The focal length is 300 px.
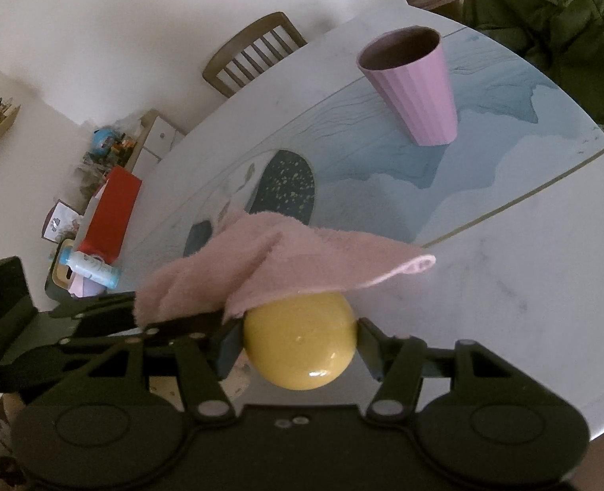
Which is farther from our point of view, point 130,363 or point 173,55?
point 173,55

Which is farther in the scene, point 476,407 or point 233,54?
point 233,54

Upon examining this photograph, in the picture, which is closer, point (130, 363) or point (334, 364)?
point (130, 363)

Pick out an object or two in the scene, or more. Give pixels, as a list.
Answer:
- pink cloth [268, 261]

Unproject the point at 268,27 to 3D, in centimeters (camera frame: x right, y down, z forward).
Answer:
(-14.5, -93.7, 101.2)

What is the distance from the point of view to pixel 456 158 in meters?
0.243

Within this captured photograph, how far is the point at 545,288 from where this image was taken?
6.08 inches

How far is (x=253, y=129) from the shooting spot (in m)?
0.510

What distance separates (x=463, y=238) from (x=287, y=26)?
48.85 inches

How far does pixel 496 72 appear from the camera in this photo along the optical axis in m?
0.248

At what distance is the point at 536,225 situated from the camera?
0.574 ft

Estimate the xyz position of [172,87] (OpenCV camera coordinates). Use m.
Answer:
(-0.634, -0.781, 1.204)

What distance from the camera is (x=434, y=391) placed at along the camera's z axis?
16.9cm

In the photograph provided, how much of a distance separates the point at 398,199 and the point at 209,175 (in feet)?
1.263

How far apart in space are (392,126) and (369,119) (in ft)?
0.126

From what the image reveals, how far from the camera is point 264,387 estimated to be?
0.261 m

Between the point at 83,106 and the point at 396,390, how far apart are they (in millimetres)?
1756

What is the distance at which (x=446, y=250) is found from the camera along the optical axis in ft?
0.708
